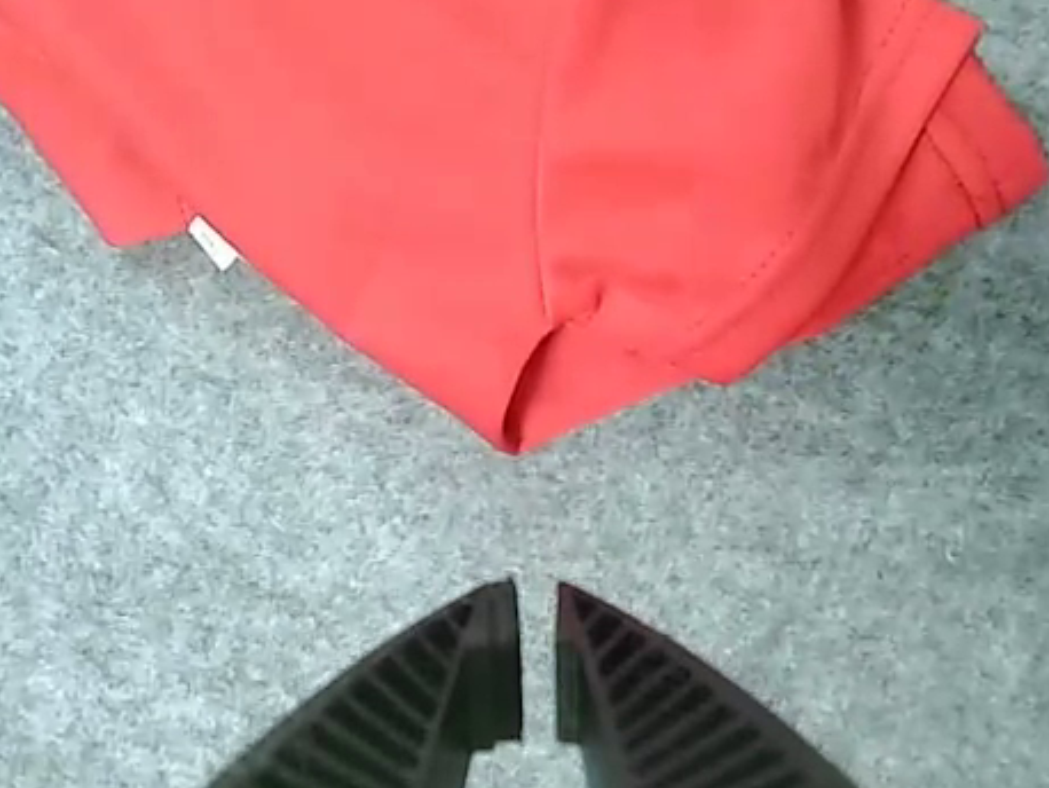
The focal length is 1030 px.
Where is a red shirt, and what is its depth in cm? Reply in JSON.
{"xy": [468, 111], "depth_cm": 20.5}
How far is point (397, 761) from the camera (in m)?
0.098
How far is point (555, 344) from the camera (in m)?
0.227
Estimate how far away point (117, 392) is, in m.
0.266
